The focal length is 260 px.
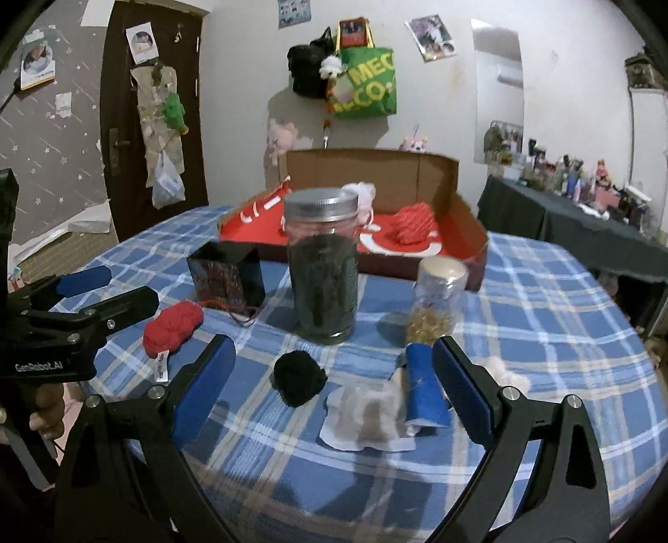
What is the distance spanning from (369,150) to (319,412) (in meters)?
0.467

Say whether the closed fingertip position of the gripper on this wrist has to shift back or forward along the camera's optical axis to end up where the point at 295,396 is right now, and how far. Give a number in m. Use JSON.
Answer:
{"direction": "forward", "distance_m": 0.033}

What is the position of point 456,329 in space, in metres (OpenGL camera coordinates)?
(0.122, -0.063, -0.228)

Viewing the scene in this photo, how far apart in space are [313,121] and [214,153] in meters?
0.762

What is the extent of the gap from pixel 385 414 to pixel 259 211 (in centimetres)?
40.0

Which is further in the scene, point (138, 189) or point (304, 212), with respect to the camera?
point (138, 189)

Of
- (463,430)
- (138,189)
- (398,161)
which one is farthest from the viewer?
(138,189)

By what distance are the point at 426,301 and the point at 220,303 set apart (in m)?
0.204

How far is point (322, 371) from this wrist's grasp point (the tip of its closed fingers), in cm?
5.8

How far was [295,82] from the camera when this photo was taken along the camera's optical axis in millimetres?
1084

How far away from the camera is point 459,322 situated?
236 millimetres

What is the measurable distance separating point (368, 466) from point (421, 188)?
482 millimetres

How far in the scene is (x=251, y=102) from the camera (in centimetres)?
131.8

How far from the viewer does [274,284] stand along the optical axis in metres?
0.302

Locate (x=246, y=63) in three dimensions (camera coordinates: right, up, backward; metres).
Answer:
(-0.542, 1.280, -1.190)

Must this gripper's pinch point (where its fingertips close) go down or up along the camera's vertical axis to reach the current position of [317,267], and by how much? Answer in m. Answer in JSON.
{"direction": "up", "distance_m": 0.035}

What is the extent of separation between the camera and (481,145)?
110.2 cm

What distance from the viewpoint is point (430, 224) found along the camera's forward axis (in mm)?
396

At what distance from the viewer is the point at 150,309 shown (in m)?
0.125

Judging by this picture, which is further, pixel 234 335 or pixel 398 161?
pixel 398 161

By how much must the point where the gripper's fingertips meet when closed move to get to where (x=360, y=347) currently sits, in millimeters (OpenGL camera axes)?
(24, -34, -86)

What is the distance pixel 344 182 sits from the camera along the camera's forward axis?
20.47 inches

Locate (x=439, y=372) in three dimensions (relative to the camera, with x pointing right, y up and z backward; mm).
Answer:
(47, -46, -99)

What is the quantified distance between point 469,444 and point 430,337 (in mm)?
97

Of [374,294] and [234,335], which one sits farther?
[374,294]

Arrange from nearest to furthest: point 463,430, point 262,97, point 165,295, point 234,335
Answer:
point 463,430 → point 234,335 → point 165,295 → point 262,97

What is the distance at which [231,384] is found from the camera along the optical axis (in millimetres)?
180
